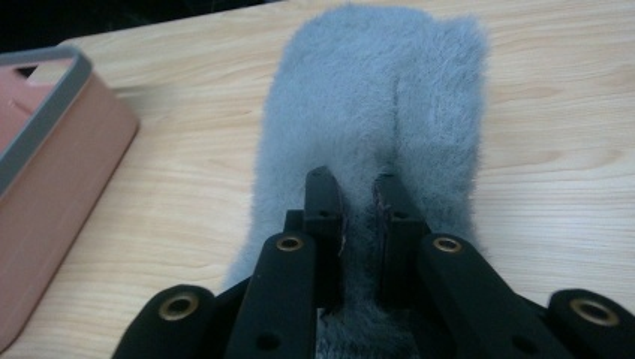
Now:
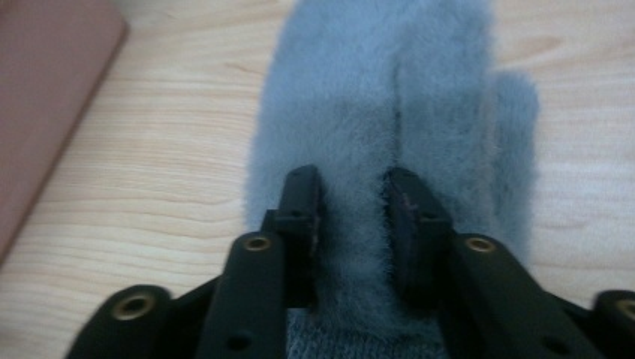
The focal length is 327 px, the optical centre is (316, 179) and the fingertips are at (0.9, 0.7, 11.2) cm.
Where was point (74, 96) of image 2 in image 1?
[96, 181]
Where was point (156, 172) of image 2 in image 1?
[155, 242]
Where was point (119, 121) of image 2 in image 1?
[128, 201]
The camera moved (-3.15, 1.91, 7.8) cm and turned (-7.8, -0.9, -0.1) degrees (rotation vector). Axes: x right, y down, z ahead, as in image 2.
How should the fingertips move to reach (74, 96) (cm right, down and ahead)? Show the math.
In image 1: (96, 181)
Lens distortion: small
With the camera's turn undone = (96, 181) rotated by (7.8, 0.9, 0.1) degrees = (102, 136)
Parallax in y = 136 - 96 = 40 px
Pixels from centre = 136 - 179 = -43 px
Depth = (focal length * move down - pixels from centre * move ahead) / parallax = (327 * 1.91 - (-43) * 7.8) / 40 = (624.57 - (-335.4)) / 40 = 959.97 / 40 = 24.0 cm
Right of the camera ≈ -18.0 cm
Down from the camera ≈ -6.2 cm
From the fingertips = (right, down, depth) - fingertips = (-18.0, -6.2, 24.0) - (0.9, 0.7, 11.2) = (-18.9, -6.9, 12.8) cm
Would closing now pinch that exact spot? no
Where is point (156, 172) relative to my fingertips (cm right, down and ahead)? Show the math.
In image 1: (155, 242)
Lens distortion: small
With the camera's turn undone = (155, 242) rotated by (7.8, 0.9, 0.1) degrees = (164, 196)
Parallax in y = 196 - 172 = 24 px
Pixels from centre = 196 - 179 = 17 px
Depth = (focal length * move down - pixels from centre * move ahead) / parallax = (327 * 1.91 - 17 * 7.8) / 24 = (624.57 - 132.6) / 24 = 491.97 / 24 = 20.5 cm
Right of the camera = (x - centre x) * depth / focal length = (156 - 316) * 20.5 / 327 = -10.0 cm
Down from the camera = (y - centre y) * depth / focal length = (172 - 179) * 20.5 / 327 = -0.4 cm
From the fingertips = (right, down, depth) - fingertips = (-10.0, -0.4, 20.5) - (0.9, 0.7, 11.2) = (-10.9, -1.1, 9.3) cm
Would closing now pinch that exact spot? no
